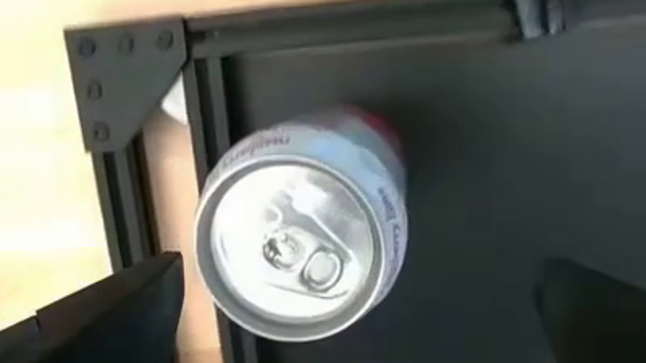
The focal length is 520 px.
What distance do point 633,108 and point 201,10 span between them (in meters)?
0.204

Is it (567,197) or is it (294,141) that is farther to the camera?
(567,197)

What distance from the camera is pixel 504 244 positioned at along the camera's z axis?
26.1 cm

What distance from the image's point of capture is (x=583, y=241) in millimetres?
255

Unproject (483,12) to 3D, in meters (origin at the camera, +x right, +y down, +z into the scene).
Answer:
(0.069, -0.073, 0.227)

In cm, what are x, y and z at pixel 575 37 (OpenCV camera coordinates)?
(11.4, -6.5, 23.7)

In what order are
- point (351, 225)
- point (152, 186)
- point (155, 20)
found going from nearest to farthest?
point (351, 225)
point (155, 20)
point (152, 186)

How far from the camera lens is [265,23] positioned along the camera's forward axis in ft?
0.776

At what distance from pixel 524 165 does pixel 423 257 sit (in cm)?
6.7

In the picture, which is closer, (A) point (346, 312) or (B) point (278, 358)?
(A) point (346, 312)

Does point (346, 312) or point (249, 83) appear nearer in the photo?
point (346, 312)

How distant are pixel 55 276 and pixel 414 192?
8.29 inches

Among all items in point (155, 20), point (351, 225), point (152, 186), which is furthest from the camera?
point (152, 186)

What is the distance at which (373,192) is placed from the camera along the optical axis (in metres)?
0.141

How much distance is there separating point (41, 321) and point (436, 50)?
0.213 m

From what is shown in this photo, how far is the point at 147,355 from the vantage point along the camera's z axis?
0.289 ft

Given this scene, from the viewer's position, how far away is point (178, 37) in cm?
23.9

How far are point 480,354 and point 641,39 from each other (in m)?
0.170

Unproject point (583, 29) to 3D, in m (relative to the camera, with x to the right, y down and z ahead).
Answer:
(0.117, -0.068, 0.235)

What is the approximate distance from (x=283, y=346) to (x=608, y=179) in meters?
0.188

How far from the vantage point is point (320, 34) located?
237 mm

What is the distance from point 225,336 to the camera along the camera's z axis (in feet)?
0.910

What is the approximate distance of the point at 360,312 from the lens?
5.67 inches
